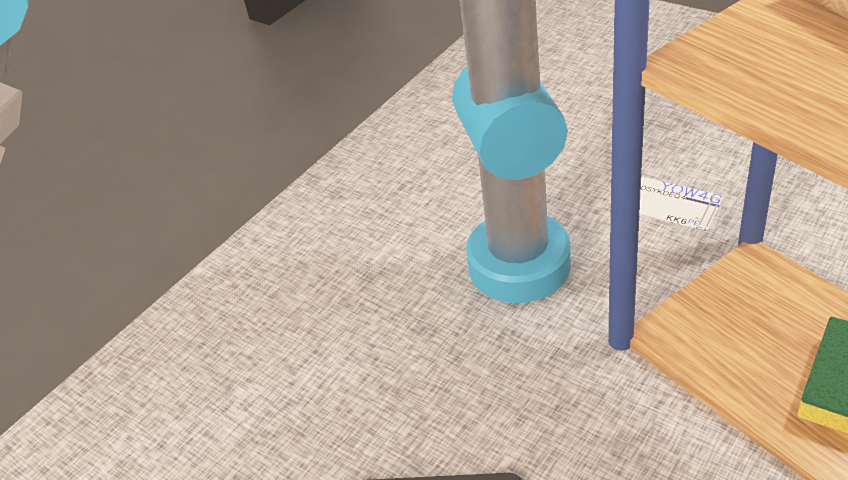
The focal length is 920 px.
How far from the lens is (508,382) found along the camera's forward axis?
2.548 feet

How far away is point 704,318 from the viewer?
78.7cm

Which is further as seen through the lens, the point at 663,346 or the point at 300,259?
the point at 300,259

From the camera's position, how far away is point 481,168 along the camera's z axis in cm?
77.6

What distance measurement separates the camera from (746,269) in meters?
0.82

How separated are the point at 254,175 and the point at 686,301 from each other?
142.6cm

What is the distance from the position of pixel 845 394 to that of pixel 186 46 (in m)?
2.19

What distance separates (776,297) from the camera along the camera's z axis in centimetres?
79.4

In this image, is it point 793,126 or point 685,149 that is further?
point 685,149

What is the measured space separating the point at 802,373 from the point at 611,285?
16.7 cm

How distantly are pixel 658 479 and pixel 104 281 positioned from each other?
4.761ft

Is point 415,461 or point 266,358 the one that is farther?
point 266,358

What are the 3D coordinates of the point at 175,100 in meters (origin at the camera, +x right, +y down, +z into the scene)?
(-0.634, -0.356, 2.347)

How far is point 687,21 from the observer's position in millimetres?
1149

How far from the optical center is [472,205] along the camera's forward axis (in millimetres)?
947

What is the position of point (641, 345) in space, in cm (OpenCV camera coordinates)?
(18.3, 8.9, 77.5)

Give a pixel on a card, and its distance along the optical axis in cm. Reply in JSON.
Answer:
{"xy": [678, 204], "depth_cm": 90.8}

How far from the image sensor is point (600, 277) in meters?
0.85
